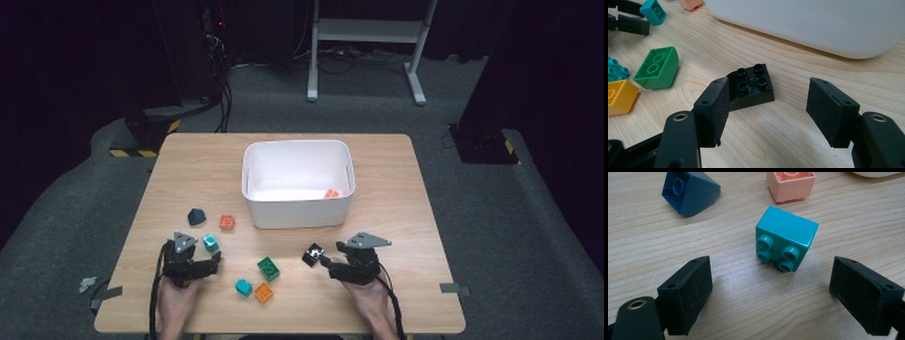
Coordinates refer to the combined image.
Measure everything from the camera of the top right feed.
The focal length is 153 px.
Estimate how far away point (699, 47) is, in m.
0.21
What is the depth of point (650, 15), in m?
0.26
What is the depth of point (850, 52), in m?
0.14
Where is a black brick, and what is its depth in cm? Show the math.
Pixel: (750, 85)
Edge pixels: (743, 68), (753, 105)
Size in pixels = sqrt((753 - 743)^2 + (105 - 68)^2) = 38 px
True size: about 3.5 cm
Depth = focal length * true size / size in pixels = 153 * 3.5 / 38 = 14.1 cm
